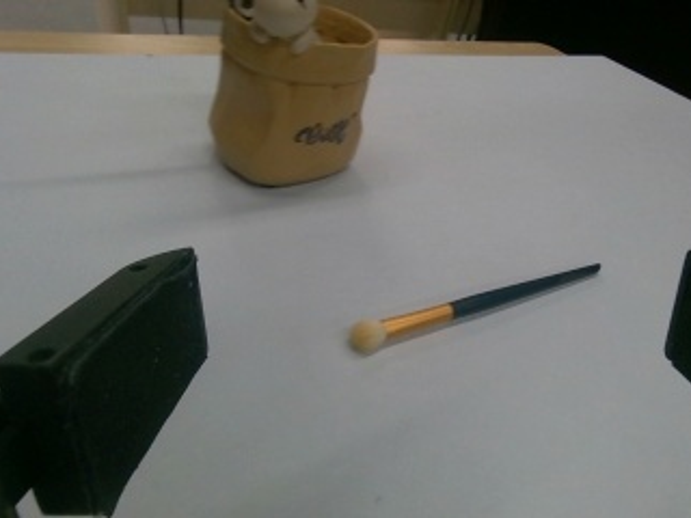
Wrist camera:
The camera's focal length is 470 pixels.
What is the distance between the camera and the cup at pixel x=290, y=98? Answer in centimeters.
Around 22.5 cm.
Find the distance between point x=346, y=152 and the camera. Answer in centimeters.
It's roughly 26.8 cm from the lens.
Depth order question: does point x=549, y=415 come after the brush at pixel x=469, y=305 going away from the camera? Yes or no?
No.
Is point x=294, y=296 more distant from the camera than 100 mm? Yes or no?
Yes.
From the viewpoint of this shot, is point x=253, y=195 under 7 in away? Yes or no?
No.
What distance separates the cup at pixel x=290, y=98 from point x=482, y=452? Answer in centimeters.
Approximately 17.4 cm.
